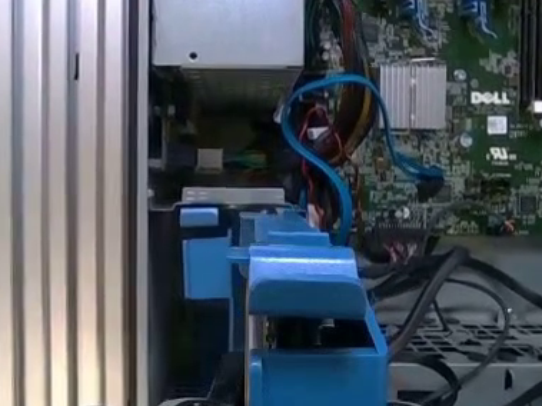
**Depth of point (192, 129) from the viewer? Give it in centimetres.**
29.1cm

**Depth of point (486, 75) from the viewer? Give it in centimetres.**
38.7cm

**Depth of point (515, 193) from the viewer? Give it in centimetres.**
39.4cm

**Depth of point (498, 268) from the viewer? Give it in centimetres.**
40.7cm

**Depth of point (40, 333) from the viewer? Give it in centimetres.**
39.1cm

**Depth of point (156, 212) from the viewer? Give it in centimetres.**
24.7cm

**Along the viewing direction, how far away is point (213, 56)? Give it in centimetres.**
23.2cm

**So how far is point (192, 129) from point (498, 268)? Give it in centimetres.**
24.6cm

